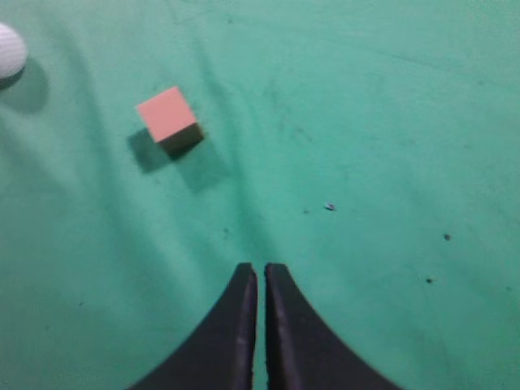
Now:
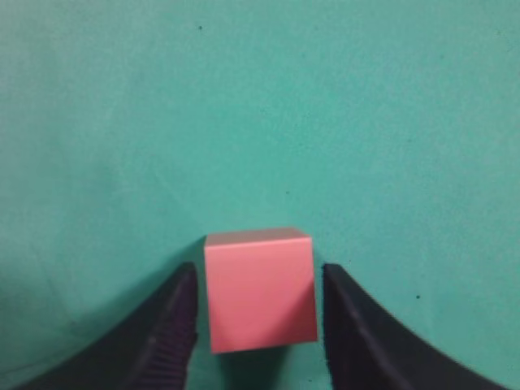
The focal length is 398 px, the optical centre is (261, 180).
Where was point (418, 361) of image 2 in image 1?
on the gripper
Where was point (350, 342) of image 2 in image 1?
on the gripper
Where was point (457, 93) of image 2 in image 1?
out of view
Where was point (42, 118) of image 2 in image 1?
out of view
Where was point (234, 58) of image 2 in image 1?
out of view
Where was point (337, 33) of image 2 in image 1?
out of view
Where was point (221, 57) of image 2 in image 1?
out of view
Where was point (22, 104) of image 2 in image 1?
out of view
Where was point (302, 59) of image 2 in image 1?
out of view
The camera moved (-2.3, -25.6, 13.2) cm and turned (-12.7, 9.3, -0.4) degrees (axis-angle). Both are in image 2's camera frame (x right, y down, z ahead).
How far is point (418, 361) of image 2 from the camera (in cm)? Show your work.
In image 1: it moves with the camera, so can't triangulate
Depth by eye ≈ 7.0 cm
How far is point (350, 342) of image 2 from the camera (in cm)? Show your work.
In image 1: it moves with the camera, so can't triangulate
Depth by eye ≈ 8.9 cm
